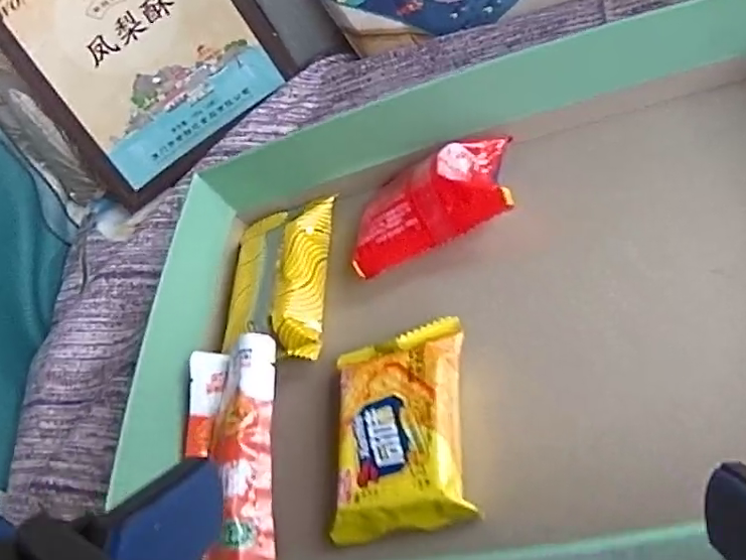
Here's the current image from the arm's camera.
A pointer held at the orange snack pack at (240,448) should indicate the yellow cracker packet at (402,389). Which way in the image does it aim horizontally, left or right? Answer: Right
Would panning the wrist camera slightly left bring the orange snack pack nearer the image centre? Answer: Yes
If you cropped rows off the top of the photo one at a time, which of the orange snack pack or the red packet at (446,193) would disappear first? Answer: The red packet
